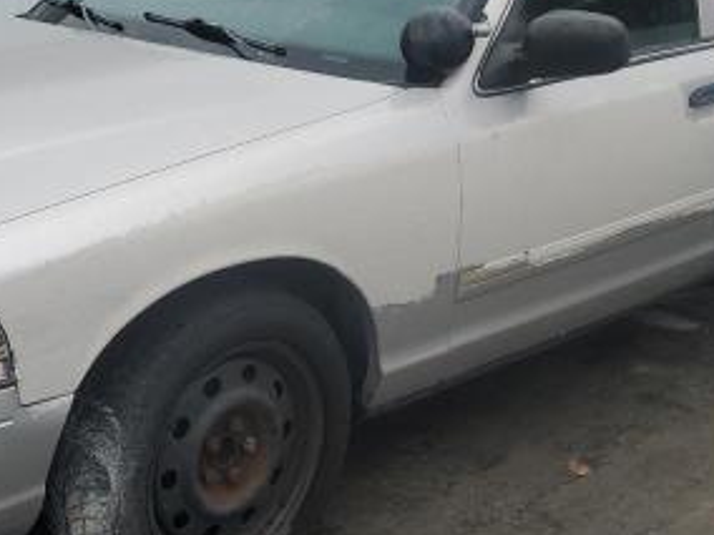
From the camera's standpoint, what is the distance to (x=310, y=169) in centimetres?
294

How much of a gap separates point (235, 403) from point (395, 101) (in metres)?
0.83

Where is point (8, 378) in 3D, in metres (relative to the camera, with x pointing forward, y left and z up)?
(2.45, 0.66, -0.21)

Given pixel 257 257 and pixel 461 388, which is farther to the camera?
pixel 461 388

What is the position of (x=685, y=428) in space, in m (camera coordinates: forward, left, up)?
(4.24, -1.01, -0.50)

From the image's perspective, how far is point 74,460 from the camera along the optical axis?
2.70 metres

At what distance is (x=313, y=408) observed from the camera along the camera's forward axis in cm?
314

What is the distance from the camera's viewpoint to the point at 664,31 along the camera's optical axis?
3986 millimetres

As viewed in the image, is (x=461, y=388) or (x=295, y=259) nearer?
(x=295, y=259)

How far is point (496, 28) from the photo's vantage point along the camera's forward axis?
337 cm

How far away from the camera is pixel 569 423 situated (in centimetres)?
423

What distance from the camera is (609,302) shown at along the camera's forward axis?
13.0 feet

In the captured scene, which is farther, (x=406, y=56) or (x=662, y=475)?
(x=662, y=475)

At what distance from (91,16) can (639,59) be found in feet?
5.28

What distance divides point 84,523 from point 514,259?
4.43 feet

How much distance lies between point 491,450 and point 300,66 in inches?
54.1

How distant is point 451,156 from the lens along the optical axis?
3229mm

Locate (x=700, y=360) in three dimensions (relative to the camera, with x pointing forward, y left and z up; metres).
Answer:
(4.81, -1.20, -0.33)

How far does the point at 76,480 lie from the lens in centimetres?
271

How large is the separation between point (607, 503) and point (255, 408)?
1.22 metres

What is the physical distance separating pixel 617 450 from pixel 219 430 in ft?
5.15

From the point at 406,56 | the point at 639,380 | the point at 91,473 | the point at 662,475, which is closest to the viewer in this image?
the point at 91,473

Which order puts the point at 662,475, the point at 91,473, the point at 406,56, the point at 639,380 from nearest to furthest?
the point at 91,473 → the point at 406,56 → the point at 662,475 → the point at 639,380
